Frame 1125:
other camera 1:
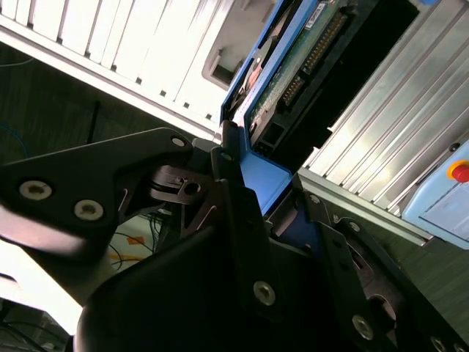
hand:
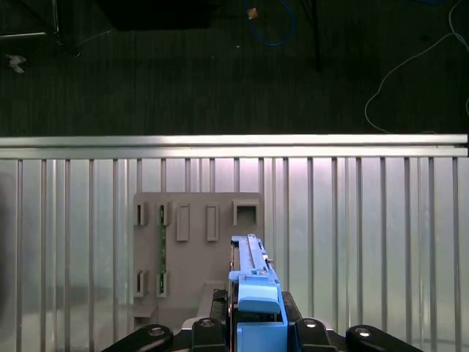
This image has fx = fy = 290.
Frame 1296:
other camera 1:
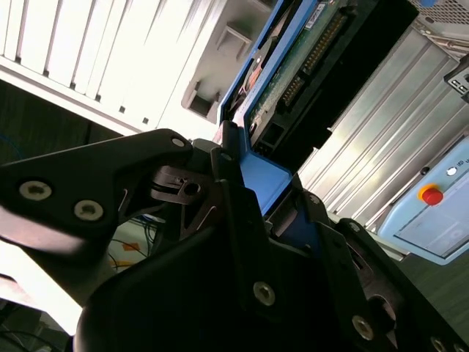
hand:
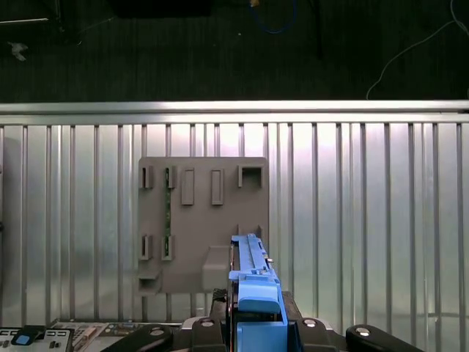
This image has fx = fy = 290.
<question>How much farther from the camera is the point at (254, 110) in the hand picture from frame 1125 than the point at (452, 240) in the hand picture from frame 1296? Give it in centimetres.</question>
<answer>79.8 centimetres</answer>
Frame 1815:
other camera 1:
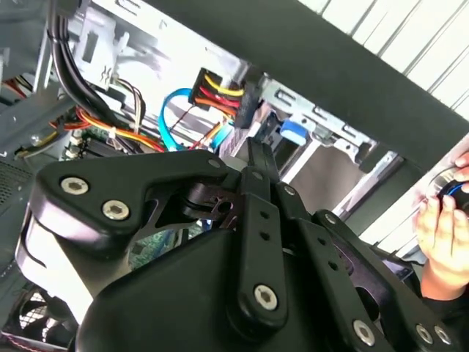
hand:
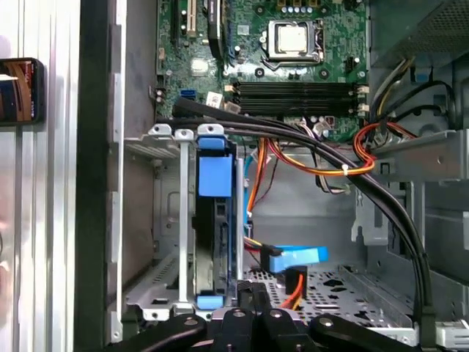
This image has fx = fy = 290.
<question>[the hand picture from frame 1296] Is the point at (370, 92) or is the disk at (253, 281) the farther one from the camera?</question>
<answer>the point at (370, 92)</answer>
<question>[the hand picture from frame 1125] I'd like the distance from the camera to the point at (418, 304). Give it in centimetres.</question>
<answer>46.8 centimetres</answer>
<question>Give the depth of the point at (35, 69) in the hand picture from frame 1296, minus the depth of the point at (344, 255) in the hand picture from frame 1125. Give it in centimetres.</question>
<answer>80.4 centimetres</answer>
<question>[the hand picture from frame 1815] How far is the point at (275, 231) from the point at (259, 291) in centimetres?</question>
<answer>19.9 centimetres</answer>
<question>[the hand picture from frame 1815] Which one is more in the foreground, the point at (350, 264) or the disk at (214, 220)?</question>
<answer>the disk at (214, 220)</answer>
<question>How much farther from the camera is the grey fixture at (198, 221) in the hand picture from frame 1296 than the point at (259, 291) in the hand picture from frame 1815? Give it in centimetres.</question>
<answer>30.9 centimetres</answer>
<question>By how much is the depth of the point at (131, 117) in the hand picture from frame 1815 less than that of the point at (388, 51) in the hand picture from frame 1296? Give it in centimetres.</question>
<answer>100.9 centimetres</answer>
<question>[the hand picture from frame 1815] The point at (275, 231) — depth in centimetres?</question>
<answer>34.6 centimetres</answer>
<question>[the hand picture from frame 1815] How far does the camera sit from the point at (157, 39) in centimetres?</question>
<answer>33.9 centimetres</answer>
